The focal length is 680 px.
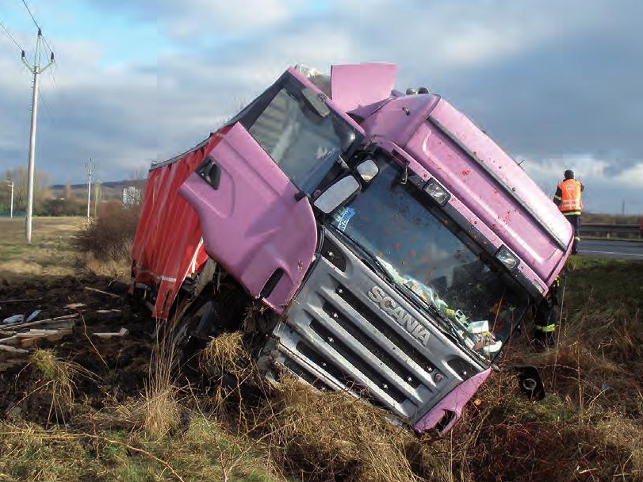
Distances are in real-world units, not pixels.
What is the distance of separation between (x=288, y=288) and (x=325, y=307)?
263mm

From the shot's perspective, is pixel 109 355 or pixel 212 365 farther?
pixel 109 355

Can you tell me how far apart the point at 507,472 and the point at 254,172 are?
252cm

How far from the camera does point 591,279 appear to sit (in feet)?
32.4

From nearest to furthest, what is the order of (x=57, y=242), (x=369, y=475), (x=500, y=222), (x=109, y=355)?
(x=369, y=475), (x=500, y=222), (x=109, y=355), (x=57, y=242)

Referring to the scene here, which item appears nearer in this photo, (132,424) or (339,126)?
(132,424)

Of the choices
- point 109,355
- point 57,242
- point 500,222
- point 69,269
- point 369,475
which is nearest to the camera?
point 369,475

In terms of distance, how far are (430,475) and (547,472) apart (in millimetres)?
708

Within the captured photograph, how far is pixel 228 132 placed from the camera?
4.73 meters

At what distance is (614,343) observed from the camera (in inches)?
282

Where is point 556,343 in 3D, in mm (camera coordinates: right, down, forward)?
(2050, 896, 5877)

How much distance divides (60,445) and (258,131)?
238cm

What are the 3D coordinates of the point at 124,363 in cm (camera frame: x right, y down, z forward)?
(-156, 97, 542)

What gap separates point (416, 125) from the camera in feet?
15.5

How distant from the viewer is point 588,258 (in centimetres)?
1124

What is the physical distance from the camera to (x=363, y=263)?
422cm

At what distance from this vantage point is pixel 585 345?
705cm

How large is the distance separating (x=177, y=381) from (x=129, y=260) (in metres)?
12.9

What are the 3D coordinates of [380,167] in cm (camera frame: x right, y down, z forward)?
(40, -50, 460)

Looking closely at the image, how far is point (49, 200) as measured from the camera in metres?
68.4

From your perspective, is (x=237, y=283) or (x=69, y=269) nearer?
(x=237, y=283)

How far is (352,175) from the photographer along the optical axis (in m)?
4.49

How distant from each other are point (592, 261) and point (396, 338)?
25.2 feet
